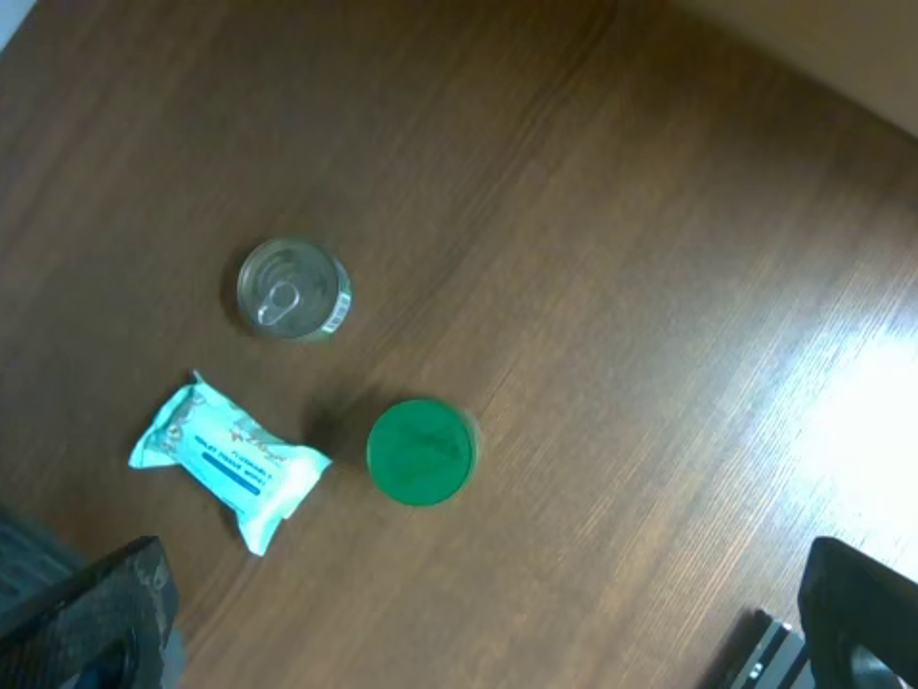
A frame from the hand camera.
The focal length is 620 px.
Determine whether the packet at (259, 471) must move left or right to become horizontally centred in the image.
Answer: right
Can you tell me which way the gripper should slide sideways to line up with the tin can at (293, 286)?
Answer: left
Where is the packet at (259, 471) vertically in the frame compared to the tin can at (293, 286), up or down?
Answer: down
